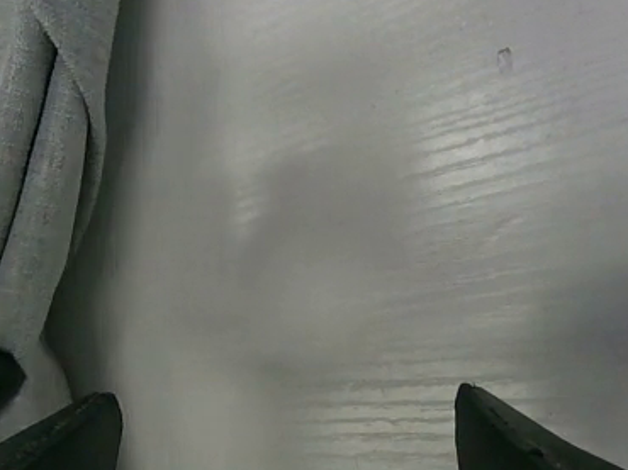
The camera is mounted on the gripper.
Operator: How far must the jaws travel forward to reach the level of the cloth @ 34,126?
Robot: Looks like 3.7 inches.
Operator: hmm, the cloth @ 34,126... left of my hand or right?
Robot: Left, no doubt.
